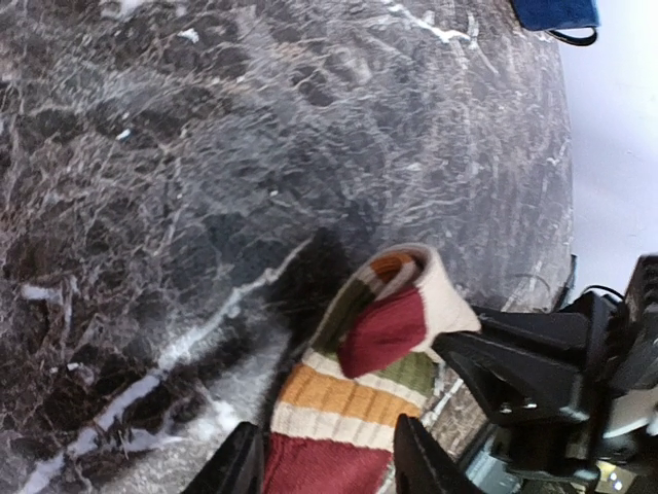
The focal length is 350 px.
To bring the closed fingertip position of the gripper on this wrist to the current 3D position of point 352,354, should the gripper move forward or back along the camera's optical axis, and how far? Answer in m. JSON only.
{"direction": "forward", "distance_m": 0.021}

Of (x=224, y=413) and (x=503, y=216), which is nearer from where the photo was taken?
(x=224, y=413)

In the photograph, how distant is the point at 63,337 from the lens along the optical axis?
73mm

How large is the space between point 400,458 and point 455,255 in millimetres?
139

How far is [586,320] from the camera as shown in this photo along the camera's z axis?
0.144 meters

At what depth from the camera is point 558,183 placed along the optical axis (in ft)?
1.296

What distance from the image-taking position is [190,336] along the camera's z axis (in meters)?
0.099

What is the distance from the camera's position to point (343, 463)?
0.134 m

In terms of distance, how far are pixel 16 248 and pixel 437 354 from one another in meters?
0.181

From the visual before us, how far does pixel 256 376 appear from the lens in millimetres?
116

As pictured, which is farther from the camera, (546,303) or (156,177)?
(546,303)

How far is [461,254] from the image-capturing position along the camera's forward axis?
0.672ft

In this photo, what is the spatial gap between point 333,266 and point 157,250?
0.219 ft

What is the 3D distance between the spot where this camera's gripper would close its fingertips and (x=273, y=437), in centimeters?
3.4

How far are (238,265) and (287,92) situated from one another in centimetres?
5.9

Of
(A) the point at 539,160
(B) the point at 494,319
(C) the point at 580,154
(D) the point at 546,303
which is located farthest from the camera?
(C) the point at 580,154

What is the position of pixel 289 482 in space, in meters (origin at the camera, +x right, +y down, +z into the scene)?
(-0.012, 0.091, 0.117)

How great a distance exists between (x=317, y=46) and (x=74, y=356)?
128 millimetres

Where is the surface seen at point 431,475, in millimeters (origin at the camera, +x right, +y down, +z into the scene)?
(23, 48, 61)

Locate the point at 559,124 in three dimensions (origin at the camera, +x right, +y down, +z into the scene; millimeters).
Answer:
(336, -174, 395)

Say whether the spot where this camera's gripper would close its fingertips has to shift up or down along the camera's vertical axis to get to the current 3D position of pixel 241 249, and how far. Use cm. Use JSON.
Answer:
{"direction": "up", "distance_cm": 5.4}

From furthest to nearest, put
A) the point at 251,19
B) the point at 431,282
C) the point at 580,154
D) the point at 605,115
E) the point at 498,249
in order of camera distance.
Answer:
the point at 580,154, the point at 605,115, the point at 498,249, the point at 431,282, the point at 251,19

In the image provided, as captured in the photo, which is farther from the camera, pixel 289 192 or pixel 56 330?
pixel 289 192

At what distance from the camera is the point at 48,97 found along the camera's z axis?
0.209ft

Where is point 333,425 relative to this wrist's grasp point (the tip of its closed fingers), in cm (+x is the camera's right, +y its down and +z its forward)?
(0.3, 1.6, 3.6)

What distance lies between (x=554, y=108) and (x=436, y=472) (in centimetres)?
48.2

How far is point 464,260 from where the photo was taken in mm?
208
